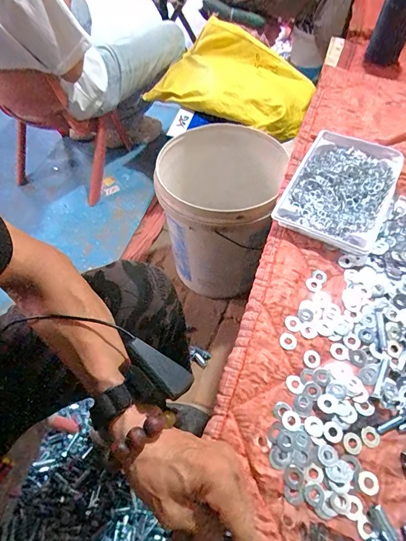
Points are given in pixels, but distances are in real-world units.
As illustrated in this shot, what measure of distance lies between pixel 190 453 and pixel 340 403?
0.20 m

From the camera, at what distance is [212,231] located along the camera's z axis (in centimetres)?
73.8

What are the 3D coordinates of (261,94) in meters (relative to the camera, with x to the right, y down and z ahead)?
(0.146, -0.440, 0.883)

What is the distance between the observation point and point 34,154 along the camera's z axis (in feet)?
3.95

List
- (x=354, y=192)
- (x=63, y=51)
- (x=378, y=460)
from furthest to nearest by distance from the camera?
(x=63, y=51)
(x=354, y=192)
(x=378, y=460)

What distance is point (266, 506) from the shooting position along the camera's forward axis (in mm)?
359

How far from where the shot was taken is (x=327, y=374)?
43.2 centimetres

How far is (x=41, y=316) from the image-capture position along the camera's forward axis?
0.37 meters

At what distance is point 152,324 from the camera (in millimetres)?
418

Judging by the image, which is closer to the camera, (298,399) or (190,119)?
(298,399)

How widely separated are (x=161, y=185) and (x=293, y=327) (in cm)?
42.1

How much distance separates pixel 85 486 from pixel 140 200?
84.1 centimetres

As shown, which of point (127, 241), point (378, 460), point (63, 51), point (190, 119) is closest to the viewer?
point (378, 460)

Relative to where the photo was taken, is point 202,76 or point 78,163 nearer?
point 202,76

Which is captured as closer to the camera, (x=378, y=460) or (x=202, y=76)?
(x=378, y=460)

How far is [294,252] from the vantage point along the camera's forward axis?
526 millimetres

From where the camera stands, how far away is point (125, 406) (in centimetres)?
32.2

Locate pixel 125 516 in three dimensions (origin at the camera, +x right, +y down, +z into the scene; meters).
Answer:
(-0.149, 0.475, 0.680)

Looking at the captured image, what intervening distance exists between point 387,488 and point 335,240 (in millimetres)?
310

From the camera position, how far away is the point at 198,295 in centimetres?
102.3

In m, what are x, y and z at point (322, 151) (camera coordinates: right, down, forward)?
(0.210, -0.210, 0.621)

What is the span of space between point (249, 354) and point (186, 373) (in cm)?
13.4

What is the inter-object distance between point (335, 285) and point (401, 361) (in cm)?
12.6
